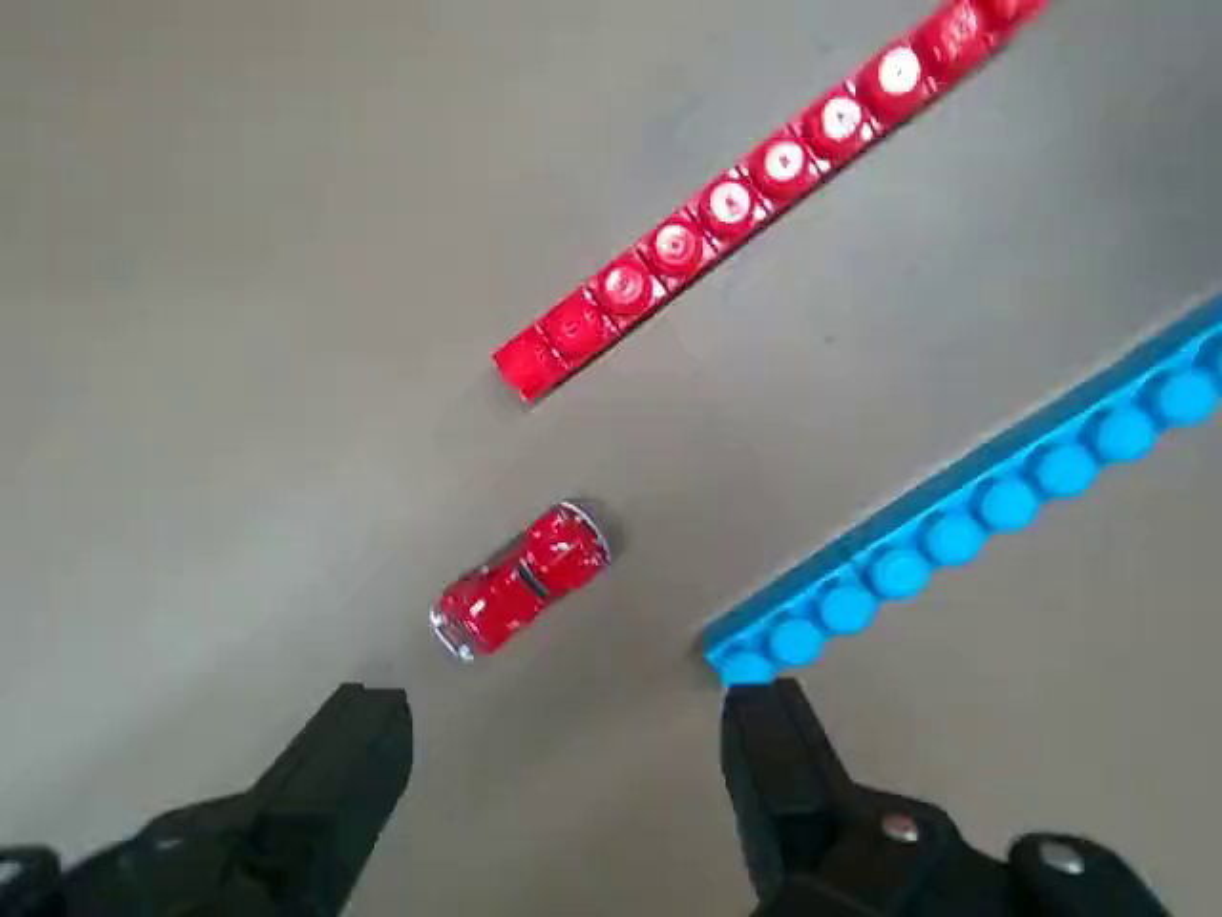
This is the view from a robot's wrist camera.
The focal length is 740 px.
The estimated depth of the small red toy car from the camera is 409 mm.
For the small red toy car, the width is 41 mm.
